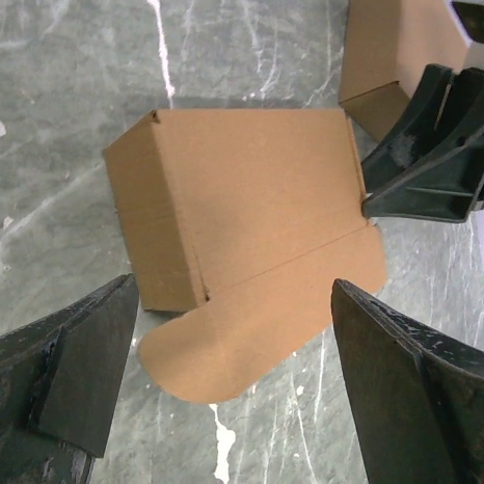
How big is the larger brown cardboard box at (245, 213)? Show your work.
Actual size ≈ 14.1 cm
Endpoints: (227, 109), (272, 368)
Size in pixels = √((272 − 227)² + (368 − 109)²) = 263 px
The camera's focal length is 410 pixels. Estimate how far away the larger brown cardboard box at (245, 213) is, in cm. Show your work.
Distance from the camera = focal length × actual size / size in pixels = 410 × 14.1 / 263 = 22.0 cm
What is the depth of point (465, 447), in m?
0.071
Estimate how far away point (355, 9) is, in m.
0.426
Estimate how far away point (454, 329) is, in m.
0.555
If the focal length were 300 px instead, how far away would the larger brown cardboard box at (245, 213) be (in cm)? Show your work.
Distance from the camera = focal length × actual size / size in pixels = 300 × 14.1 / 263 = 16.1 cm
